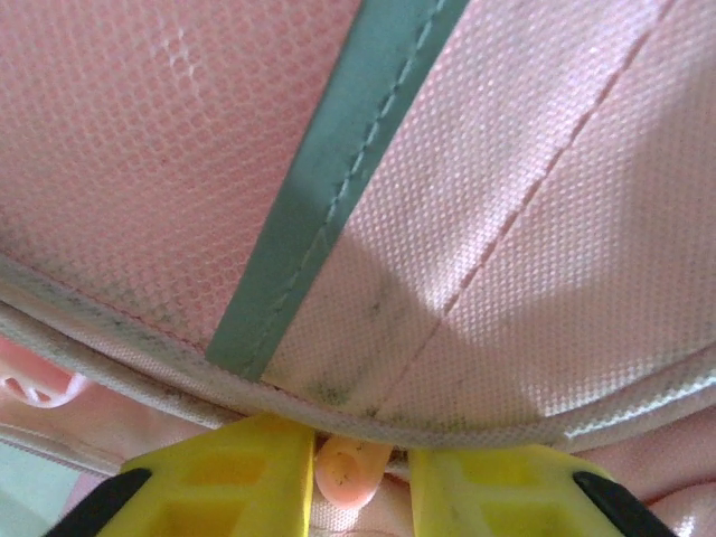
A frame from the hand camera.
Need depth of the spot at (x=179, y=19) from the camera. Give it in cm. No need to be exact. 5 cm
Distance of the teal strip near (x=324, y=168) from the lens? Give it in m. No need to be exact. 0.06 m
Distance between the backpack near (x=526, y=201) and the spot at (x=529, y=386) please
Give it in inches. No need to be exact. 1 in
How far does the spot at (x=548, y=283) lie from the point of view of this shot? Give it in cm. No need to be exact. 6 cm
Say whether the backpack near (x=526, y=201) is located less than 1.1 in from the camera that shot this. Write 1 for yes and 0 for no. 0
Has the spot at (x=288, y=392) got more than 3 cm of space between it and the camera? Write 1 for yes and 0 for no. 1
